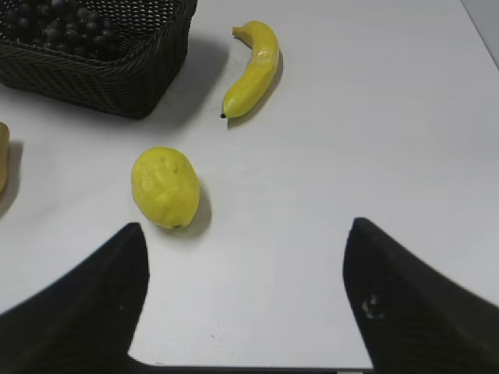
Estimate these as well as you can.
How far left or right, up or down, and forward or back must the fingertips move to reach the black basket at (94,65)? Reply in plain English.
That's 146 mm left, 12 mm up and 298 mm forward.
